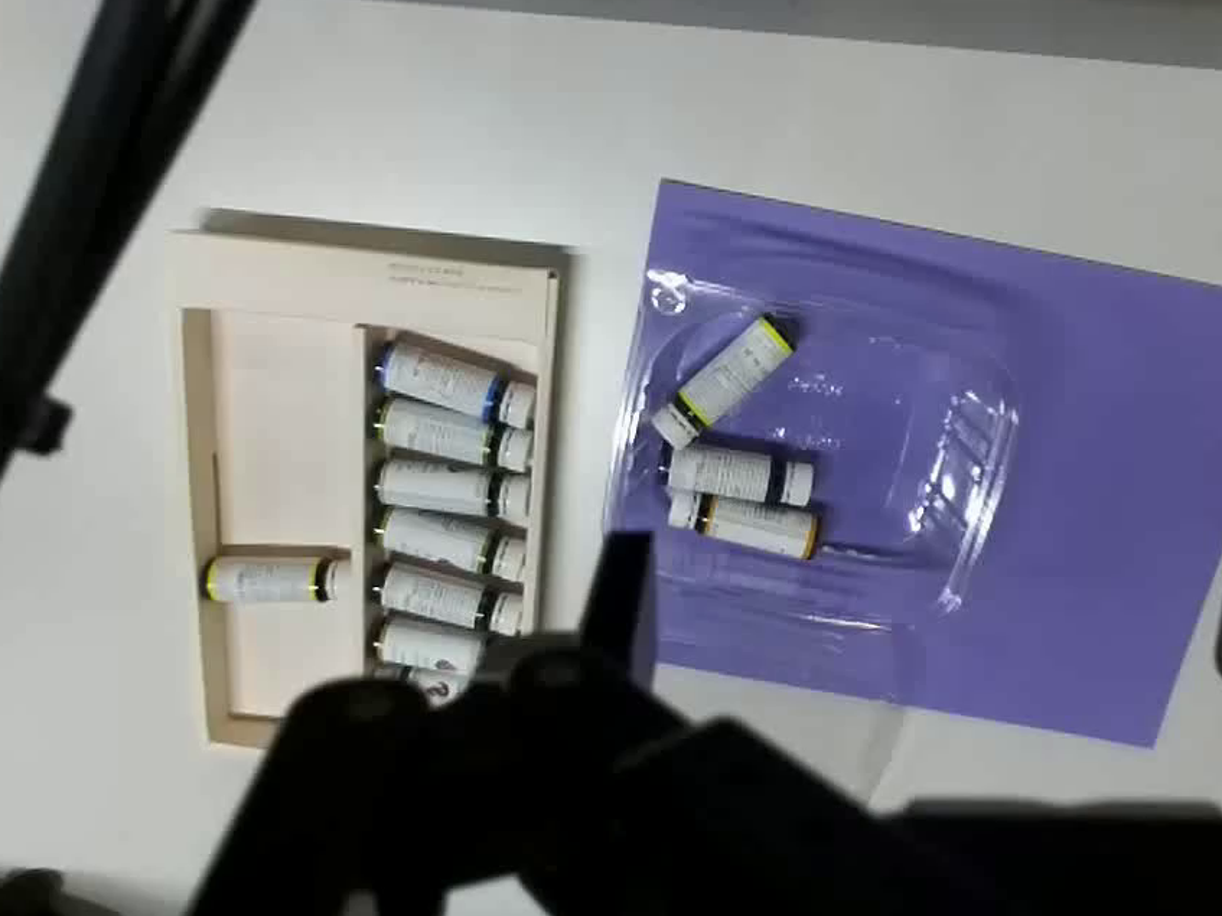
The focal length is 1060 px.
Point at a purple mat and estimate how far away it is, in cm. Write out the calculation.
Position in the image: (1133, 408)
Edges: (895, 701), (983, 242)
Span in pixels = √((983 − 895)² + (701 − 242)²) = 467 px
Real span ≈ 25.9 cm
Distance = focal length × real span / span in pixels = 1060 × 25.9 / 467 = 58.8 cm
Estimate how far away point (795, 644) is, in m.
0.590
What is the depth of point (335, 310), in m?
0.510
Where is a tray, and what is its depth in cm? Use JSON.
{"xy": [365, 279], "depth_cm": 50.3}
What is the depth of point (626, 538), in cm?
15.3
